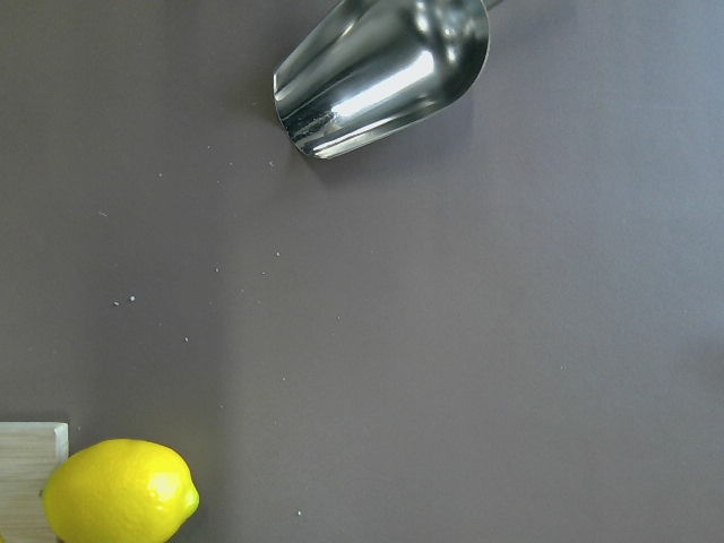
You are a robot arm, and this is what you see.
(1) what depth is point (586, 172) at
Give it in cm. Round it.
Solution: 38 cm.
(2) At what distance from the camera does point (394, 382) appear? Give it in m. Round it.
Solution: 0.37 m.
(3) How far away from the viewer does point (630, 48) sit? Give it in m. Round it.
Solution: 0.38 m.
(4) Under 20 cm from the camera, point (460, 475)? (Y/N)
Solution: N.
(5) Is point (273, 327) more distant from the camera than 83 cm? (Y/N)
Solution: N.
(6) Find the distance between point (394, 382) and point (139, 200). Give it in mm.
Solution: 216 mm.
